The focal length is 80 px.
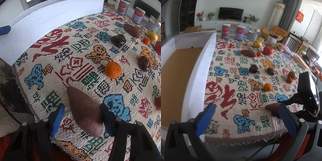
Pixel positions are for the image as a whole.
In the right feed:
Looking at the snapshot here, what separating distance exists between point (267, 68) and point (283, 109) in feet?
1.037

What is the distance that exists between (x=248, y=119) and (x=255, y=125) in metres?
0.027

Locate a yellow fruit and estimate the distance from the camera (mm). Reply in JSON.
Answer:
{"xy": [257, 44], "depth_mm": 484}

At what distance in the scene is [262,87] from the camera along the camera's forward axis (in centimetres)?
28.9

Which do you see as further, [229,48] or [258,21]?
[258,21]

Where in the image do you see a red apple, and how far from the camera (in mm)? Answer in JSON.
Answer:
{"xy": [268, 50], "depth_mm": 446}

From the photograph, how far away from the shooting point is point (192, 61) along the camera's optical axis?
30.4 centimetres

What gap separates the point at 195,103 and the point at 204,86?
0.345 feet

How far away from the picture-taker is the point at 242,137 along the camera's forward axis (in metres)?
0.164

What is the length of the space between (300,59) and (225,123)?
76.6cm

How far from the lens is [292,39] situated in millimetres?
1739

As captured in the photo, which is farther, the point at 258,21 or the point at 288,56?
the point at 258,21

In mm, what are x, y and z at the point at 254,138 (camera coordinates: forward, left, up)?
(171, -36, -168)

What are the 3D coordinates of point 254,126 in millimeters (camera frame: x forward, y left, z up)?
(189, -36, -132)

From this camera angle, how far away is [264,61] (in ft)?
1.359

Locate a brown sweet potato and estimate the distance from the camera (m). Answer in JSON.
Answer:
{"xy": [271, 107], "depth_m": 0.216}

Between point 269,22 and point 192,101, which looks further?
point 269,22

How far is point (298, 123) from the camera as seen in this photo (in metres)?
0.055

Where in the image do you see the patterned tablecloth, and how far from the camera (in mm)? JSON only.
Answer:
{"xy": [234, 74], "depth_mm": 307}

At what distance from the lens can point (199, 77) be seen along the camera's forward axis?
0.172 metres

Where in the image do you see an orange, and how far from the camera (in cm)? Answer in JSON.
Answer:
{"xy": [267, 86], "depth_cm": 26.9}

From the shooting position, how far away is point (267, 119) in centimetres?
20.8

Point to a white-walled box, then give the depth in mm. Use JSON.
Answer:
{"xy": [202, 69], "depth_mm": 198}
